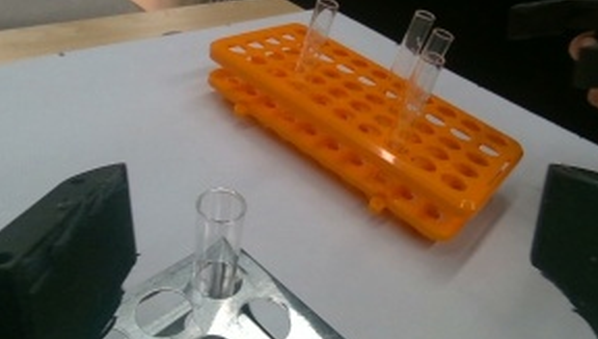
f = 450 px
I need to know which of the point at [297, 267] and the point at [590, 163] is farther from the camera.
the point at [590, 163]
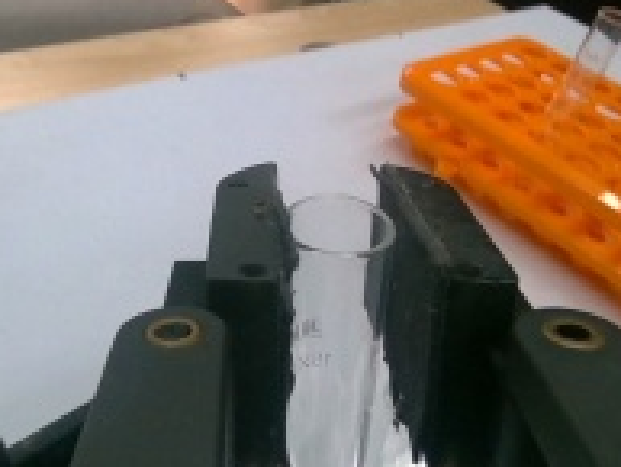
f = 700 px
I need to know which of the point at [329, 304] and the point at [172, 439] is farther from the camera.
the point at [329, 304]
